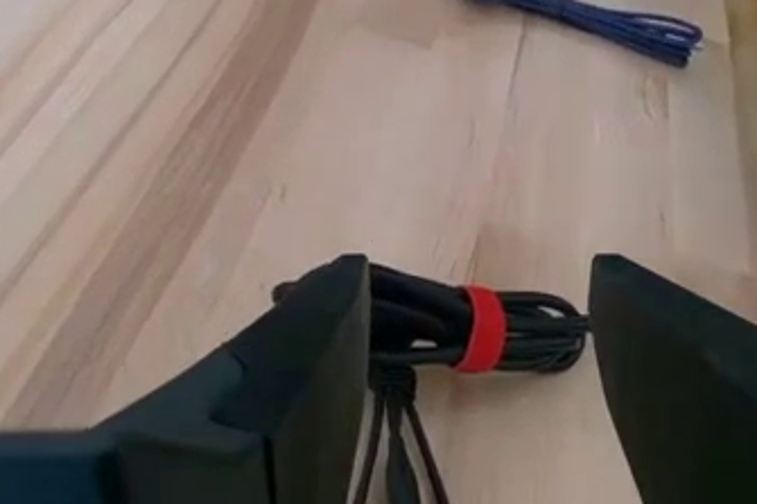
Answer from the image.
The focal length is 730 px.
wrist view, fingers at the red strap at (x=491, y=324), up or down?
Down, toward the red strap at (x=491, y=324).
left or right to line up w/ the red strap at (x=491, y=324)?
It's right for the red strap at (x=491, y=324).
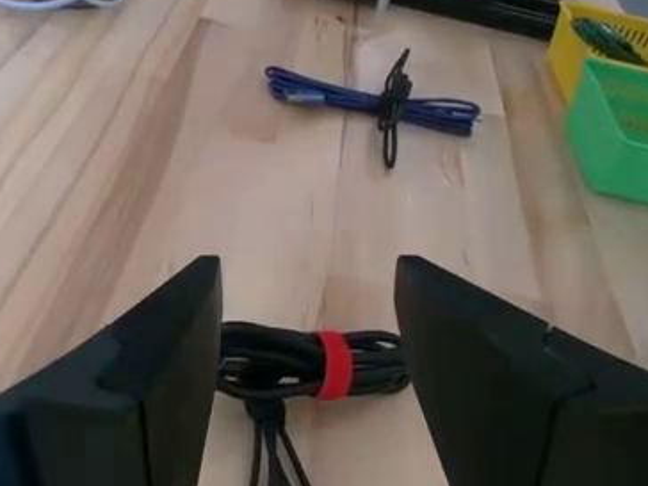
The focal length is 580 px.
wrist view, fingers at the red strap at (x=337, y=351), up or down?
Down, toward the red strap at (x=337, y=351).
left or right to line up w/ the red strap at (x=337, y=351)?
It's right for the red strap at (x=337, y=351).
